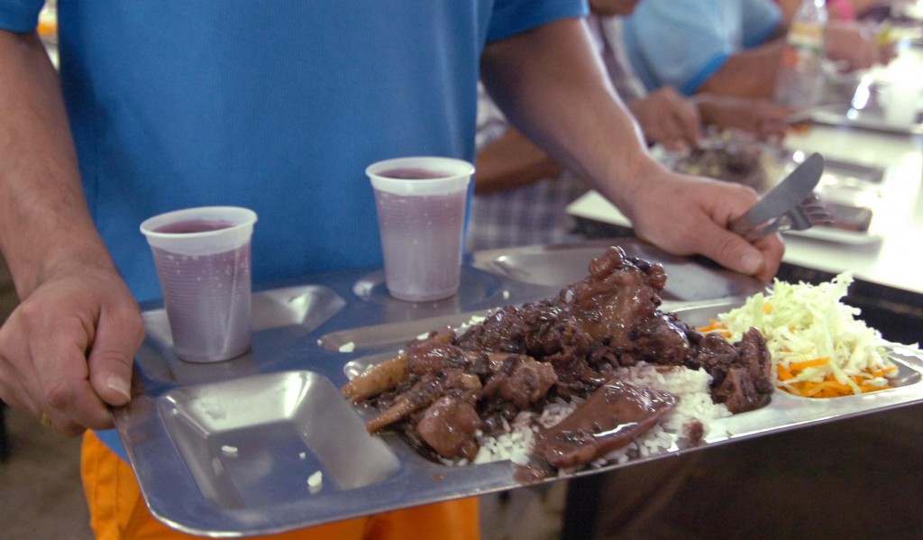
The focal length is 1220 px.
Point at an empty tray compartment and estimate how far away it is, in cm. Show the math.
Location: (272, 439)
Endpoints: (165, 425), (396, 456)
Size in pixels = sqrt((396 - 165)^2 + (456 - 425)^2) = 233 px
Actual size ≈ 12.0 cm
Distance = focal length * actual size / size in pixels = 1220 * 12.0 / 233 = 62.8 cm
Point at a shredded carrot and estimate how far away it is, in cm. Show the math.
Location: (822, 385)
Endpoints: (779, 379), (892, 387)
Size in pixels = sqrt((892 - 779)^2 + (387 - 379)^2) = 113 px
Actual size ≈ 6.3 cm
Distance = focal length * actual size / size in pixels = 1220 * 6.3 / 113 = 68.0 cm
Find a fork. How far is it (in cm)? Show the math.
Location: (795, 219)
Endpoints: (744, 236), (826, 207)
Size in pixels = sqrt((826 - 744)^2 + (236 - 207)^2) = 87 px
Actual size ≈ 5.7 cm
Distance = focal length * actual size / size in pixels = 1220 * 5.7 / 87 = 79.9 cm
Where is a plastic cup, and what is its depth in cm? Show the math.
Location: (204, 279)
Endpoints: (196, 208), (215, 360)
Size in pixels = sqrt((215 - 196)^2 + (360 - 208)^2) = 153 px
Actual size ≈ 8.4 cm
Distance = focal length * actual size / size in pixels = 1220 * 8.4 / 153 = 67.0 cm
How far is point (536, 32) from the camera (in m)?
0.91
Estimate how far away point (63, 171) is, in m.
0.69
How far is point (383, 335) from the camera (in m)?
0.72
